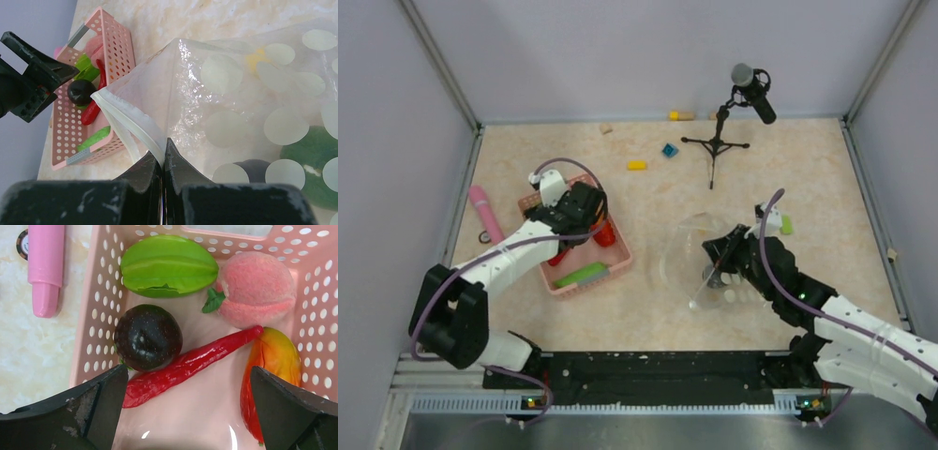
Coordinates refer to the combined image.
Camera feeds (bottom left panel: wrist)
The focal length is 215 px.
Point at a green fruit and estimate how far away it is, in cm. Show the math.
Position in the image: (169, 264)
Opposite edges: (120, 266), (218, 266)
Size in pixels = 218 − 120 = 98 px
Physical size ≈ 9.6 cm
Distance = focal length × physical size / size in pixels = 215 × 9.6 / 98 = 21.1 cm
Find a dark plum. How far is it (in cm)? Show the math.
Position in the image: (147, 336)
Opposite edges: (129, 309), (165, 366)
Size in pixels = √((165 − 129)² + (366 − 309)²) = 67 px
Physical size ≈ 6.1 cm
Distance = focal length × physical size / size in pixels = 215 × 6.1 / 67 = 19.6 cm
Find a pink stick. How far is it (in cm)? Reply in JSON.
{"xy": [45, 264], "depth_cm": 22.2}
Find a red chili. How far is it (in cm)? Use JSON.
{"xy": [191, 363], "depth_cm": 21.7}
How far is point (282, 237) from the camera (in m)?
0.192
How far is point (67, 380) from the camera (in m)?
0.247
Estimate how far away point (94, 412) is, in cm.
9.8
